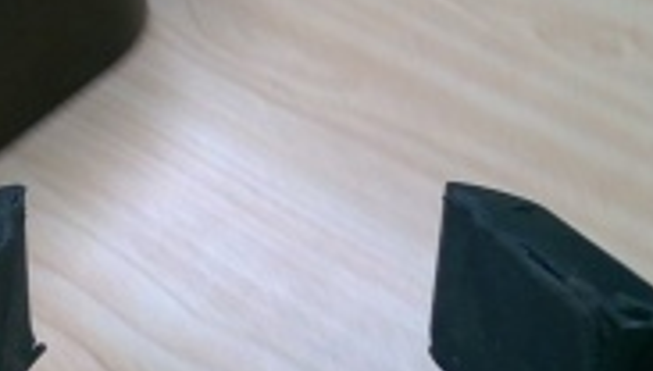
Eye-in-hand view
1. Pixel (x=280, y=173) is how far from the camera? Answer in a sentence.
Relative to the camera, pixel (x=280, y=173) sits at a depth of 24.2 cm.
2. Pixel (x=351, y=365) is how far from the camera? Answer in a sentence.
Relative to the camera, pixel (x=351, y=365) sits at a depth of 20.5 cm.
3. Pixel (x=101, y=148) is how far from the camera? Answer in a sentence.
Relative to the camera, pixel (x=101, y=148) sits at a depth of 24.5 cm.
4. Pixel (x=447, y=155) is how far from the camera? Answer in a sentence.
Relative to the camera, pixel (x=447, y=155) sits at a depth of 25.0 cm.
5. Pixel (x=73, y=183) is how far from the camera? Answer in a sentence.
Relative to the camera, pixel (x=73, y=183) sits at a depth of 23.5 cm.
6. Pixel (x=604, y=244) is how far from the camera? Answer in a sentence.
Relative to the camera, pixel (x=604, y=244) sits at a depth of 23.3 cm.
